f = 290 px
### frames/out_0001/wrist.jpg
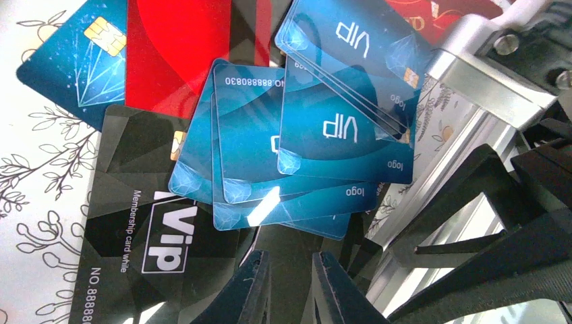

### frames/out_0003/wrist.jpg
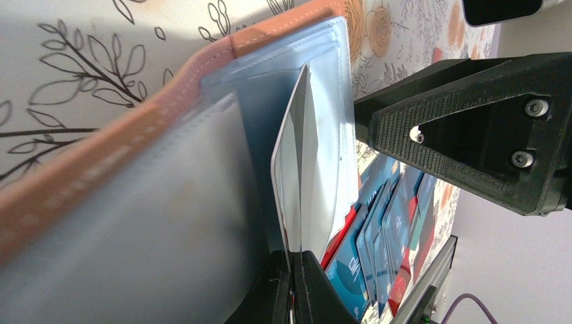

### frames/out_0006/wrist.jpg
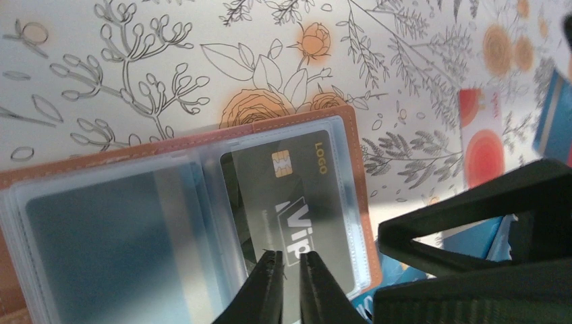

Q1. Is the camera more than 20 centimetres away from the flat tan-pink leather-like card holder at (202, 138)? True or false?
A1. false

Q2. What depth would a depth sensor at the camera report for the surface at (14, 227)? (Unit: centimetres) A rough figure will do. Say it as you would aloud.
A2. ten centimetres

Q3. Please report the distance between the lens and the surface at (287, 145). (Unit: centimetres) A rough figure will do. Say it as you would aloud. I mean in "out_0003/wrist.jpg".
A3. ten centimetres

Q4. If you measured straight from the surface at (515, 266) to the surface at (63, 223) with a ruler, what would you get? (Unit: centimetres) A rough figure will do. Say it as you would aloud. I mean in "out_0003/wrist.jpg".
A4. seventy-five centimetres

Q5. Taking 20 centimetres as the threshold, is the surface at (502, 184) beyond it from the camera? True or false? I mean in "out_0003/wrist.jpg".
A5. false

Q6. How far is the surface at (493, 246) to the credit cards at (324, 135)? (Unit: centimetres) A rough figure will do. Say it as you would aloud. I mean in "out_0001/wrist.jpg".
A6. eight centimetres

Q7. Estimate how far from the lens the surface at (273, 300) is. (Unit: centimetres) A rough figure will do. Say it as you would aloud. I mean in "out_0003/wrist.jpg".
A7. six centimetres

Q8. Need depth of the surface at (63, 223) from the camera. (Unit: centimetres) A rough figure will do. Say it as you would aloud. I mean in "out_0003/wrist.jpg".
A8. six centimetres

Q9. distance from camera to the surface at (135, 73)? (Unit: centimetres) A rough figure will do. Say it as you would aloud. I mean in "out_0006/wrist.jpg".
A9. eleven centimetres

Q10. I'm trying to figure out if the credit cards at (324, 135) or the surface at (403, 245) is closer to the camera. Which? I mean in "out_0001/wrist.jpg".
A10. the credit cards at (324, 135)

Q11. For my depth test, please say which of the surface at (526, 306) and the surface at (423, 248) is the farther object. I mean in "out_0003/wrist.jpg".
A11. the surface at (526, 306)

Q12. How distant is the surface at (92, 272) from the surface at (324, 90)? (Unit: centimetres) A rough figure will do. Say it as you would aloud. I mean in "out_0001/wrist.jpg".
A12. eleven centimetres

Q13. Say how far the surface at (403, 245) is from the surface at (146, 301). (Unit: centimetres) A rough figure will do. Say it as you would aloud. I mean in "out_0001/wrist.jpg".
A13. thirteen centimetres

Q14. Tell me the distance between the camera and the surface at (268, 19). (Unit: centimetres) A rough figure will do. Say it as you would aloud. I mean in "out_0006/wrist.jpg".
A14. fourteen centimetres

